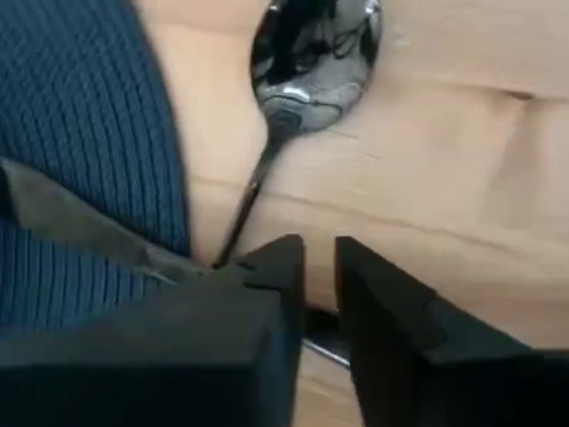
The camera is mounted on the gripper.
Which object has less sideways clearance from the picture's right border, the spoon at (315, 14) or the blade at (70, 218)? the spoon
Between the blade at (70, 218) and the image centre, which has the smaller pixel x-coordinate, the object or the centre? the object
